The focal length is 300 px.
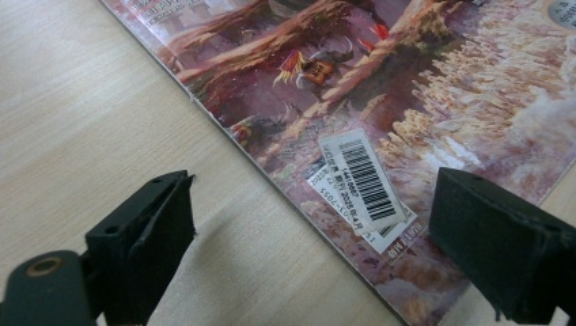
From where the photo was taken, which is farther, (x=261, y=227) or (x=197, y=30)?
(x=197, y=30)

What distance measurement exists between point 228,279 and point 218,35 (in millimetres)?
114

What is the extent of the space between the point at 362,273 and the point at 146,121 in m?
0.111

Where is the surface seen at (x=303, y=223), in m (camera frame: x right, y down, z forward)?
(0.006, 0.022, 0.109)

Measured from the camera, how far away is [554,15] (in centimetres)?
14.1

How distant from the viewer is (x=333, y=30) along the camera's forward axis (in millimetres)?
145

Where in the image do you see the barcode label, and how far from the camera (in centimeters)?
(366, 179), 10.8 centimeters

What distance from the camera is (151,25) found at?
0.154 metres

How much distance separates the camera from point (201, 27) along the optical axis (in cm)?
15.1

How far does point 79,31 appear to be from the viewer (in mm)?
165

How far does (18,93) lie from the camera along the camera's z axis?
14.6 centimetres

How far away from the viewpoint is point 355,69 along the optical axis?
0.133 metres

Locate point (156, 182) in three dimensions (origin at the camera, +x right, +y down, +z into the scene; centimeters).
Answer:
(-3.8, 0.6, 8.5)

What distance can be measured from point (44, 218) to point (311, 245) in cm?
10.5

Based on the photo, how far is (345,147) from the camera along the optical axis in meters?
0.115

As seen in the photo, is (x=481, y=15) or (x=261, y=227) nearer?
(x=261, y=227)

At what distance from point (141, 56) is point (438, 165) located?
150mm

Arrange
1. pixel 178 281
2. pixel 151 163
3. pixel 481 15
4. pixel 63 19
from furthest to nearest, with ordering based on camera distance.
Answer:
pixel 63 19 → pixel 481 15 → pixel 151 163 → pixel 178 281
